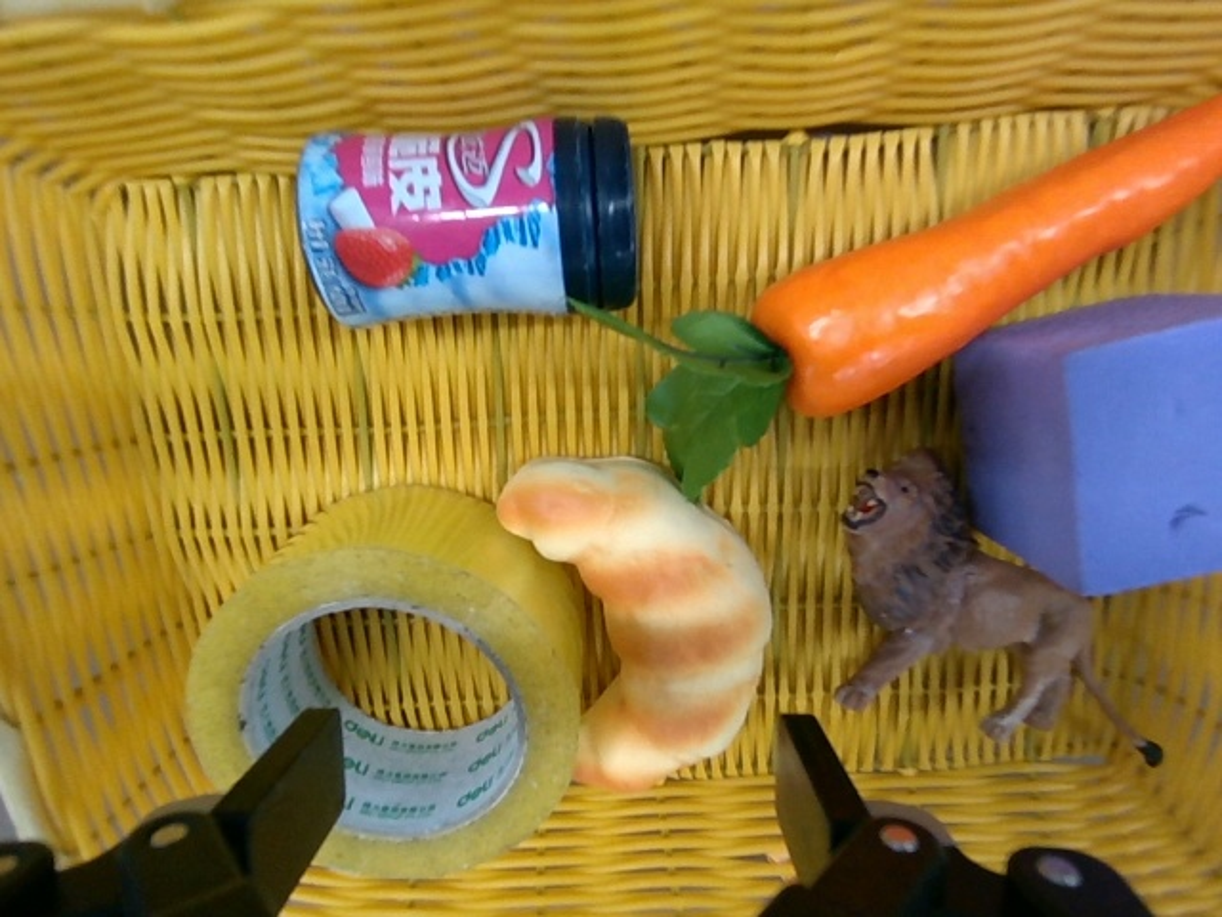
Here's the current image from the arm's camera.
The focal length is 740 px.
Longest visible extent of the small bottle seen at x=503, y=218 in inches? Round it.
3 in
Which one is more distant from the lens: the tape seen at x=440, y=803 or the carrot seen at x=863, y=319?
the tape
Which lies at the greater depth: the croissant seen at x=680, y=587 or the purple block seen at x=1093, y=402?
the croissant
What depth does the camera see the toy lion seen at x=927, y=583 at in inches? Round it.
8 in
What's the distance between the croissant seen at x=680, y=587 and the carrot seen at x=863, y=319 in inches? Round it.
3 in
